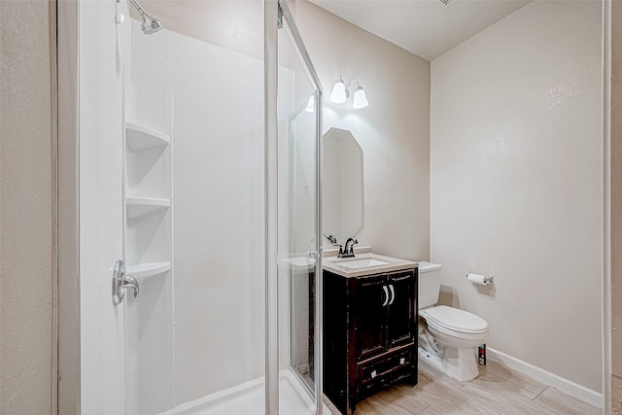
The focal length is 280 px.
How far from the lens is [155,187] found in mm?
1295

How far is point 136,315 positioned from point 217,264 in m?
0.42

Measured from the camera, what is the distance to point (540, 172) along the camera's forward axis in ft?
6.27

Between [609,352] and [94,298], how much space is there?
37.5 inches

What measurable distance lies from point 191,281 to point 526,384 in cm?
225

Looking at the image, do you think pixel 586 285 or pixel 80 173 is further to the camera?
pixel 586 285

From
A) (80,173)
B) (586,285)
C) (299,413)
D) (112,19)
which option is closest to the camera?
(80,173)

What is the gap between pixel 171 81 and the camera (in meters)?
1.38

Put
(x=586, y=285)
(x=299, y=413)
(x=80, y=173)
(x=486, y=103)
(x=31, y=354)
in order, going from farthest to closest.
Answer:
(x=486, y=103) → (x=586, y=285) → (x=299, y=413) → (x=80, y=173) → (x=31, y=354)

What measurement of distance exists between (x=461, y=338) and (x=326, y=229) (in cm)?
114

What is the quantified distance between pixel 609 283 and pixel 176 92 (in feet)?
5.32

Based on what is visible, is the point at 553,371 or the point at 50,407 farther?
the point at 553,371

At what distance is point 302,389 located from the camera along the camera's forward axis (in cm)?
147

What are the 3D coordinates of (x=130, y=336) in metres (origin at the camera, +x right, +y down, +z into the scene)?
(-0.79, 0.57, 1.22)

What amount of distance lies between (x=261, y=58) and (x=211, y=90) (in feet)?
1.32

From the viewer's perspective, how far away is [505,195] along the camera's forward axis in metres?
2.09

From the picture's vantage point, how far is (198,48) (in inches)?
57.7

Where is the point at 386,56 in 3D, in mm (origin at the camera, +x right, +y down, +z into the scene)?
(645, -1289, 2369)

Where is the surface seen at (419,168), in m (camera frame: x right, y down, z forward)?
(1.01, -0.36, 2.57)

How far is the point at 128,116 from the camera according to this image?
1221mm

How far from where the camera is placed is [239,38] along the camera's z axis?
1.60 meters

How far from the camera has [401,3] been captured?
1.98m

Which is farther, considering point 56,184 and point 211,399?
point 211,399
